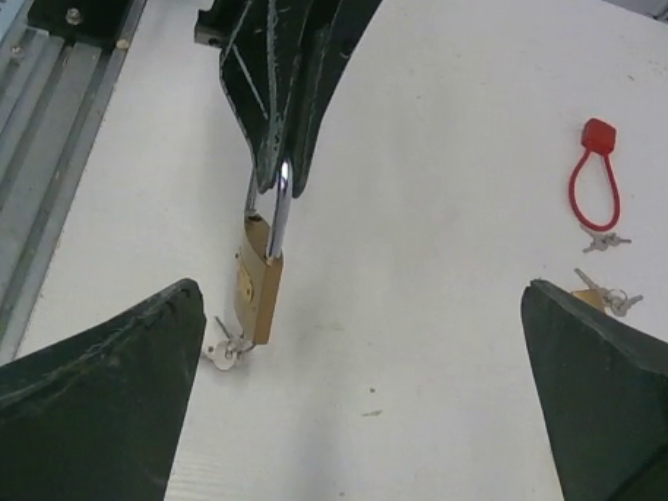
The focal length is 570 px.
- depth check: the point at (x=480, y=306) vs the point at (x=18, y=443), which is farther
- the point at (x=480, y=306)
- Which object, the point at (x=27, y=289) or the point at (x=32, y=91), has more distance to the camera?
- the point at (x=32, y=91)
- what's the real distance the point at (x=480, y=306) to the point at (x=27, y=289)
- 33.6 cm
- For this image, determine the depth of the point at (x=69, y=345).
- 10.2 cm
